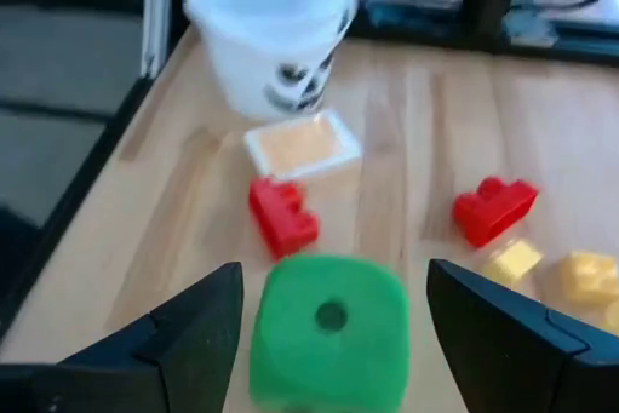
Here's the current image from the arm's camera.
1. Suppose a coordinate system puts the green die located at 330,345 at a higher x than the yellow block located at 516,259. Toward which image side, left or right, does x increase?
left
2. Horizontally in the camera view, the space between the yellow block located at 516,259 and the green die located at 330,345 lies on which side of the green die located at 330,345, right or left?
right
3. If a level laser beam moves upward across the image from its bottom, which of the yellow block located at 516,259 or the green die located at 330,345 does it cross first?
the green die
